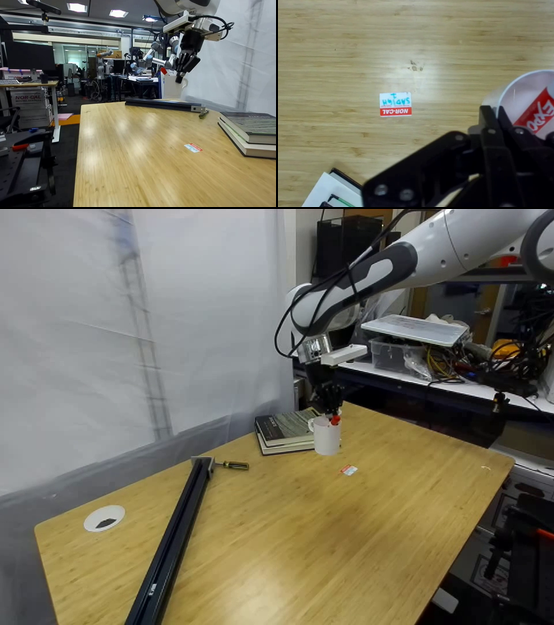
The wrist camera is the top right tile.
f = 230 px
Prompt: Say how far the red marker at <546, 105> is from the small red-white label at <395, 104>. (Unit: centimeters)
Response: It's about 27.0 cm.

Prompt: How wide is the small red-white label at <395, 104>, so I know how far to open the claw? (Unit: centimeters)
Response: roughly 5.1 cm

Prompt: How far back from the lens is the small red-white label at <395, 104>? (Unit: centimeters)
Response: Close to 37.7 cm.

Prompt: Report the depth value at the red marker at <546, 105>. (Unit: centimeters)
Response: 15.4 cm from the camera.

